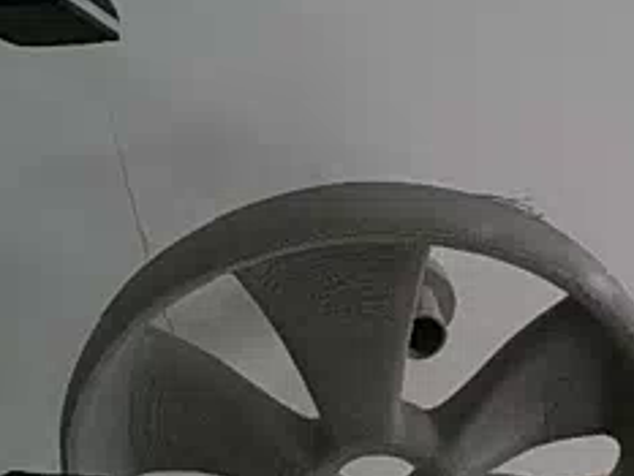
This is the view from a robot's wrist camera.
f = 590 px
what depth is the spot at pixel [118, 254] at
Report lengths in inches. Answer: Around 18.8 inches
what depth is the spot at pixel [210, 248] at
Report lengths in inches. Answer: Around 8.7 inches
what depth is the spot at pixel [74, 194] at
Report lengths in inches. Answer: Around 18.1 inches
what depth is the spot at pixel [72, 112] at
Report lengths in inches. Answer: Around 17.2 inches
